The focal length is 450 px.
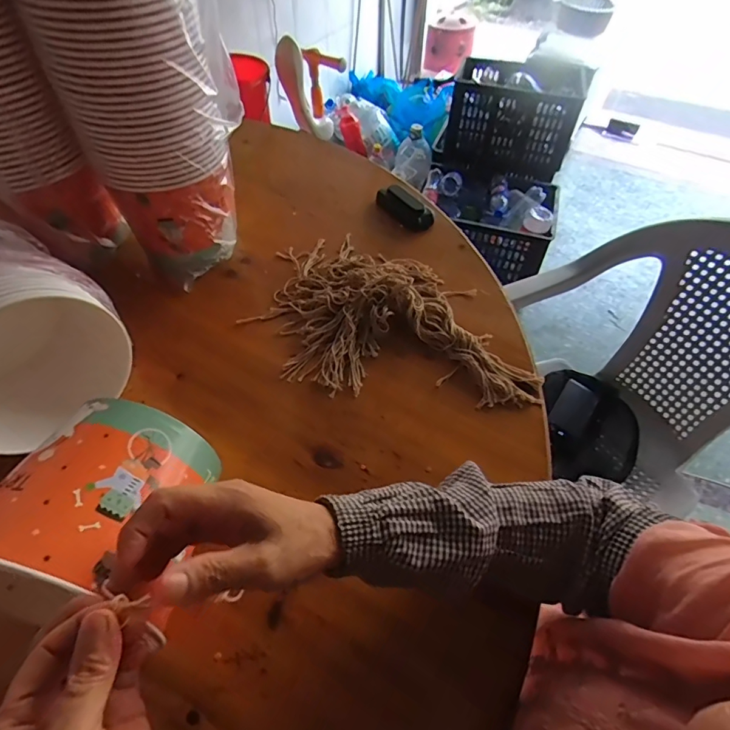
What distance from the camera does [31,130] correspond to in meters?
0.486

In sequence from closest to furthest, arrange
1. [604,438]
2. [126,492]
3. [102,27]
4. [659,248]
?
[126,492], [102,27], [659,248], [604,438]

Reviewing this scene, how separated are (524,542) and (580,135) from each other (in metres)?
2.634

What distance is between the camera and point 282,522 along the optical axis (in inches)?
10.53

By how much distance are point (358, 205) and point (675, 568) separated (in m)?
0.644

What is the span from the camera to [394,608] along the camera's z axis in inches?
14.66

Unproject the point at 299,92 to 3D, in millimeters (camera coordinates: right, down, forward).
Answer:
(-207, -859, 1424)

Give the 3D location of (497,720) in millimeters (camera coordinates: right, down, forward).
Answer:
(96, 257, 327)

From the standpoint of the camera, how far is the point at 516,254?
1.562 metres

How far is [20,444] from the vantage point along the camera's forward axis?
1.410ft

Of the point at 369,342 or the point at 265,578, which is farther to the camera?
the point at 369,342

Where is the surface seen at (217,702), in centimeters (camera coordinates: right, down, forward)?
(-11.2, 25.7, 34.3)

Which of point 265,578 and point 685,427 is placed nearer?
point 265,578

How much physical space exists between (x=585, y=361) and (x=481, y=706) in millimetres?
1459

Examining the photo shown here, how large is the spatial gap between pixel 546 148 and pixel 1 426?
1.780m

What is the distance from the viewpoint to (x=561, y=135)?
5.169 feet

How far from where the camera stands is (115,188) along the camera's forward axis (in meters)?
0.537

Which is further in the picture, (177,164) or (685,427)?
(685,427)

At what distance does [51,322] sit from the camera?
54.5 centimetres

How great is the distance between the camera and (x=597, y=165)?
2343 mm

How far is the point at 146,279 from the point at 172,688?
48.9cm

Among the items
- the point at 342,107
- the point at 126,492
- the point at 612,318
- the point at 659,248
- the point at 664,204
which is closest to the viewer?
the point at 126,492

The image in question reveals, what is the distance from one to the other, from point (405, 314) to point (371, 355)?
2.76 inches
